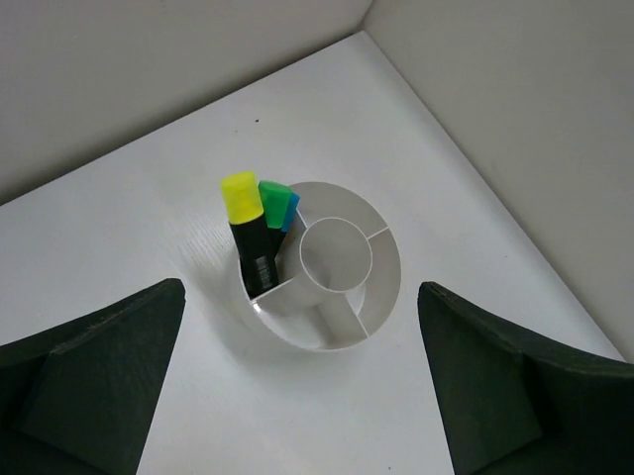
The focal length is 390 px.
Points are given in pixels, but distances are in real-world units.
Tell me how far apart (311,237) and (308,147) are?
0.179 metres

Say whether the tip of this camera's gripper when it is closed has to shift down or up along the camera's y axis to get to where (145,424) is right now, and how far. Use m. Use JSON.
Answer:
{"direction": "down", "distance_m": 0.039}

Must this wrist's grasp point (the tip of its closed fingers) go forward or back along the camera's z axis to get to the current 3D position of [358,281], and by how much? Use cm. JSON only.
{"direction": "forward", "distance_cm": 15.2}

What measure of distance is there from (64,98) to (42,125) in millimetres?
30

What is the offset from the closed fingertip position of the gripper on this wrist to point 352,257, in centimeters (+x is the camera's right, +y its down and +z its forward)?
(3.8, -0.5, 17.4)

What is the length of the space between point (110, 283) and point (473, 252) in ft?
1.384

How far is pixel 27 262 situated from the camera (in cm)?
33.1

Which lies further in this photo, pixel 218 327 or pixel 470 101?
pixel 470 101

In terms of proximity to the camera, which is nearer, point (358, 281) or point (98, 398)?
point (98, 398)

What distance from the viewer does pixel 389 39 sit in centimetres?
52.4

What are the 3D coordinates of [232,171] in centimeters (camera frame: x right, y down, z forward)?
(-8.7, -7.8, 41.9)

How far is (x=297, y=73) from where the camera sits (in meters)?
0.487

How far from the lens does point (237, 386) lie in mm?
359

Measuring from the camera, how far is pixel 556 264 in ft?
1.780

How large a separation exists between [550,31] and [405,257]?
27.6 cm

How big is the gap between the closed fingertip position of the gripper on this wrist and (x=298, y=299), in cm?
17.5

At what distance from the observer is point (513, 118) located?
1.524 ft

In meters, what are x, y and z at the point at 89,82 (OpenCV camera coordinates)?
(-0.174, -0.126, 0.299)

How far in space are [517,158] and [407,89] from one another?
0.176 meters

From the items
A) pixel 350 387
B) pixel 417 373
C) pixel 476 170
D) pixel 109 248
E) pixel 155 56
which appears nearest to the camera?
pixel 155 56

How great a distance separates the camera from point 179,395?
341 millimetres

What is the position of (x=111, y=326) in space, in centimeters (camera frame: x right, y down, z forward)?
(-5.1, 2.1, 9.8)

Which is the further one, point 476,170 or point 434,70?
point 476,170

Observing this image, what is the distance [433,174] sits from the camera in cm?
51.7

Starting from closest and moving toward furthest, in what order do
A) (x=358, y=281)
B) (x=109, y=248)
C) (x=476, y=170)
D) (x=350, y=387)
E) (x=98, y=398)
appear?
(x=98, y=398) < (x=358, y=281) < (x=109, y=248) < (x=350, y=387) < (x=476, y=170)

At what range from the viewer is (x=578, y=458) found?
6.2cm

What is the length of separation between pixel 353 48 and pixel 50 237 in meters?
0.434
